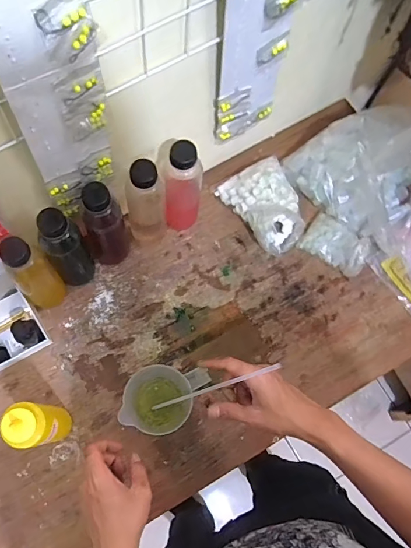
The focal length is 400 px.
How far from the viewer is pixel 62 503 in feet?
1.927

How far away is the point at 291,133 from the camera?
2.828 feet

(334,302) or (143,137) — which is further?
(334,302)

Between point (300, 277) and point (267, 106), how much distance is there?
29.0 centimetres

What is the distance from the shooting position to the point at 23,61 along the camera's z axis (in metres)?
0.390

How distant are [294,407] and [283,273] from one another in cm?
34.0

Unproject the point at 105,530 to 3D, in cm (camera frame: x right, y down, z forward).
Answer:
(-11.2, 29.0, 40.6)

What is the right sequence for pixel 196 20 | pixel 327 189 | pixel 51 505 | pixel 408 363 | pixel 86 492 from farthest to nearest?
pixel 408 363
pixel 327 189
pixel 51 505
pixel 196 20
pixel 86 492

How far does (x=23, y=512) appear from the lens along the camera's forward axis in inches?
22.68

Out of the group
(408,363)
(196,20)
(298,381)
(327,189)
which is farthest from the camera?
(408,363)

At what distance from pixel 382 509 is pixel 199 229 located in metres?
0.536

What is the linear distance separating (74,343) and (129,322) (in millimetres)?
103

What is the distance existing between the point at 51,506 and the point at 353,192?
0.739 metres

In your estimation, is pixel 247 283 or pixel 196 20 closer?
pixel 196 20

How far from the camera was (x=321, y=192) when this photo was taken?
0.783 m

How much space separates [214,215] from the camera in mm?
798

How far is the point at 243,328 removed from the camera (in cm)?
72.3

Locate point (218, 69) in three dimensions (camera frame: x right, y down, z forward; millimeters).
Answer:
(13, -266, 599)

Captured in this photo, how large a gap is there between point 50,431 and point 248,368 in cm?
28.2

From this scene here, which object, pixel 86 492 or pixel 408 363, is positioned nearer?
pixel 86 492

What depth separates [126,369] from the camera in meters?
0.682

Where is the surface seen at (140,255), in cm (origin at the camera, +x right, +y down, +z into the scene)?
(-12.3, -2.8, 75.8)

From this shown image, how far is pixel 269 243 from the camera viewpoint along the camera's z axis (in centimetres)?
76.4
